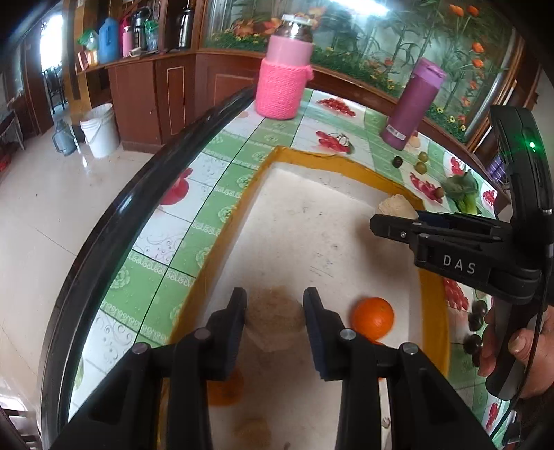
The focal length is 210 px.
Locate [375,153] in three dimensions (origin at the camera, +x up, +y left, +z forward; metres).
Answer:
(0.152, -0.181, 0.327)

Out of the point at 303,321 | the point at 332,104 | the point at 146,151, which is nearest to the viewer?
the point at 303,321

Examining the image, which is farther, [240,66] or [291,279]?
[240,66]

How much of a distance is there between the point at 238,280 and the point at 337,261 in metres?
0.090

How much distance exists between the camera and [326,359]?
0.065 meters

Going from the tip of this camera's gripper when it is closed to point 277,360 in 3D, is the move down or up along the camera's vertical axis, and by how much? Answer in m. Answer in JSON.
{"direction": "down", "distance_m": 0.051}

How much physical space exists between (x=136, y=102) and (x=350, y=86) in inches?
49.61

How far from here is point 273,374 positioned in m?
0.127

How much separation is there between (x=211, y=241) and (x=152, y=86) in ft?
4.150

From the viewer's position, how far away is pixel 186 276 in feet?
0.510

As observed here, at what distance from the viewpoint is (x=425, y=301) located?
0.155 m

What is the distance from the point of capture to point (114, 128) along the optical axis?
109.5 cm

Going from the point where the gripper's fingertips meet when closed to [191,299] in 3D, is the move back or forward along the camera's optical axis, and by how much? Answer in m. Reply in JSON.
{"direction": "back", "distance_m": 0.019}

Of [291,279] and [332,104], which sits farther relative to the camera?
[332,104]

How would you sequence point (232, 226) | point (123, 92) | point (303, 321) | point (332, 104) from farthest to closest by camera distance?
1. point (123, 92)
2. point (332, 104)
3. point (232, 226)
4. point (303, 321)

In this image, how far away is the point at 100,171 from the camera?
110.9 centimetres

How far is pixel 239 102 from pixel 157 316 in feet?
1.168

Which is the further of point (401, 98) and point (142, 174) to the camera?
point (401, 98)

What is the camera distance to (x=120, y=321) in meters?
0.122

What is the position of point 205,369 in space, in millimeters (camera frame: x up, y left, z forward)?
(-46, 24, 61)

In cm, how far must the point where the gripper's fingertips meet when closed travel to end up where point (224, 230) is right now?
5.2

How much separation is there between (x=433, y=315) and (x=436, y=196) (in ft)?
0.904

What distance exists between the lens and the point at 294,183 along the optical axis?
9.03 inches

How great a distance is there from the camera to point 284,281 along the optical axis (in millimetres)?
167

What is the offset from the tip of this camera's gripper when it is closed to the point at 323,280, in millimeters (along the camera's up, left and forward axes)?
(-1, -42, 44)

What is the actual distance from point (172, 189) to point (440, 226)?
0.255m

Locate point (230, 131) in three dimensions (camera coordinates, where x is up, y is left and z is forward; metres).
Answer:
(0.151, 0.060, 0.269)
